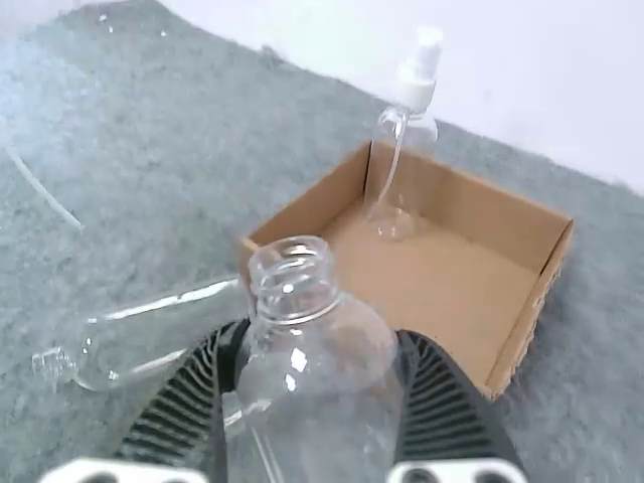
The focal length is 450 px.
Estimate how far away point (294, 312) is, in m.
0.118
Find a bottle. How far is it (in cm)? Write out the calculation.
Location: (406, 126)
Edge pixels: (376, 127), (436, 137)
Span in the image = √((436 - 376)² + (137 - 127)²) = 61 px
True span ≈ 4.0 cm
Distance = focal length × true span / span in the image = 450 × 4.0 / 61 = 29.5 cm
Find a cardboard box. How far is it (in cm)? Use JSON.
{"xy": [466, 284], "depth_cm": 32.0}
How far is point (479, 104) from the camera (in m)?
0.452
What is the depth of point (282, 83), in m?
0.513
